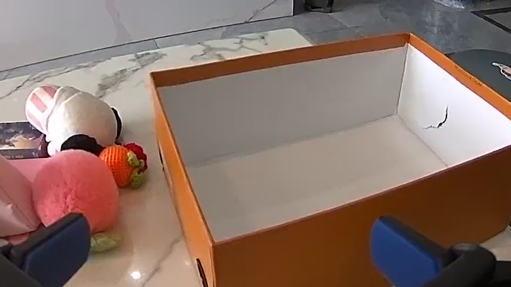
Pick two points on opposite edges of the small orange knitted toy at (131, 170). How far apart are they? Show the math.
Actual size ≈ 4.8 cm
Opposite edges: (115, 144), (140, 185)
Apparent size = sqrt((140 - 115)^2 + (185 - 144)^2) = 48 px
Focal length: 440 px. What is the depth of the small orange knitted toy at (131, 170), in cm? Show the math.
Depth = focal length * actual size / apparent size = 440 * 4.8 / 48 = 44.0 cm
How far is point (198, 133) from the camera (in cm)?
44.4
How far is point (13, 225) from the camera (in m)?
0.350
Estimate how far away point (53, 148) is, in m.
0.456
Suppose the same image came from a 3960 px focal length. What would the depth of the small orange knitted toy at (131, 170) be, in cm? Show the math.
Depth = focal length * actual size / apparent size = 3960 * 4.8 / 48 = 396.0 cm
